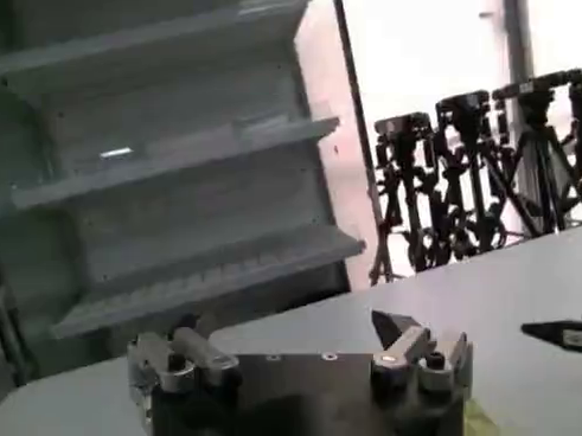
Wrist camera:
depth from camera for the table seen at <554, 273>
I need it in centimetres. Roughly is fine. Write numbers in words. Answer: Fifty-six centimetres
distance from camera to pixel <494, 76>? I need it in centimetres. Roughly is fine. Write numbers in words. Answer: One hundred eighty-three centimetres
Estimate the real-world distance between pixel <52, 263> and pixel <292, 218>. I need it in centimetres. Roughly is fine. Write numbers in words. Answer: Eighty centimetres
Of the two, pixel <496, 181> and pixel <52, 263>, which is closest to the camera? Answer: Pixel <52, 263>
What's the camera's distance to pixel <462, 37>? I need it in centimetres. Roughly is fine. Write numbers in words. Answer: One hundred seventy-seven centimetres
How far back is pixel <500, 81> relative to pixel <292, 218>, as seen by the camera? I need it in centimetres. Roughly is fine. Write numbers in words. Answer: Thirty-nine centimetres
